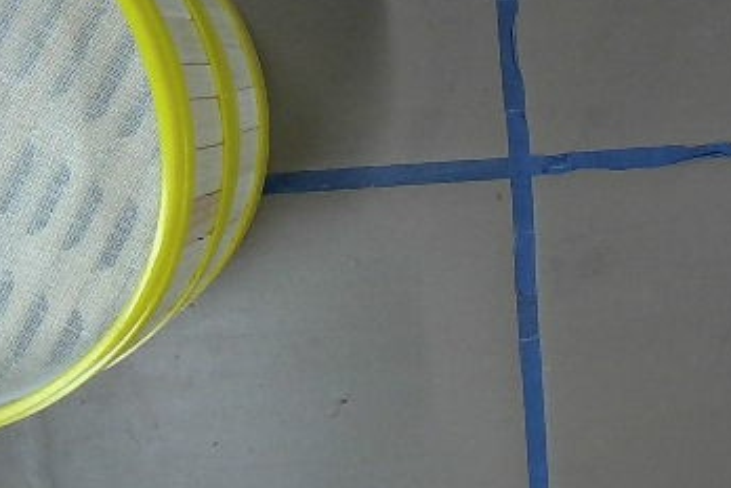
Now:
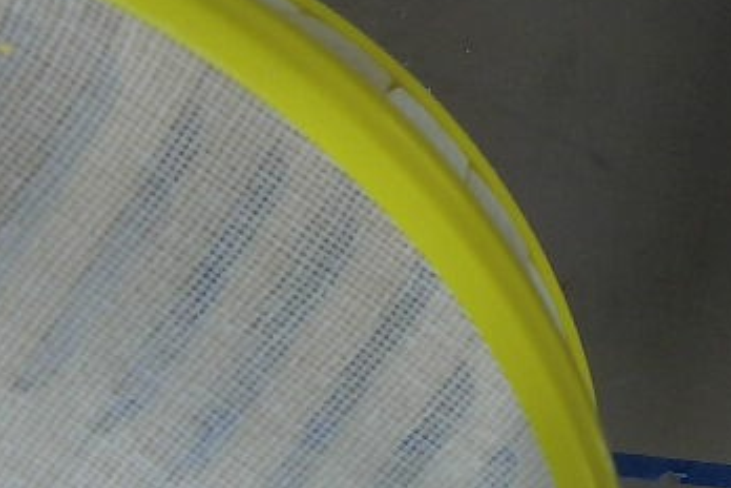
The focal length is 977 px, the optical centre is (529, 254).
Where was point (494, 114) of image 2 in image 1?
out of view
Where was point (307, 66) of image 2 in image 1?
moved
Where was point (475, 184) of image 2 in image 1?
moved
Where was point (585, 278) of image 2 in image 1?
out of view
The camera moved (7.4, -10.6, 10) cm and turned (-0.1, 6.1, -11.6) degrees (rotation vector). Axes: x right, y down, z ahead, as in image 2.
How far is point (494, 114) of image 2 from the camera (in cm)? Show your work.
In image 1: out of view, so can't triangulate
Depth ≈ 34.0 cm
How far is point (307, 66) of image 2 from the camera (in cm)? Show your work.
In image 1: it moved, so can't triangulate
Depth ≈ 10.3 cm
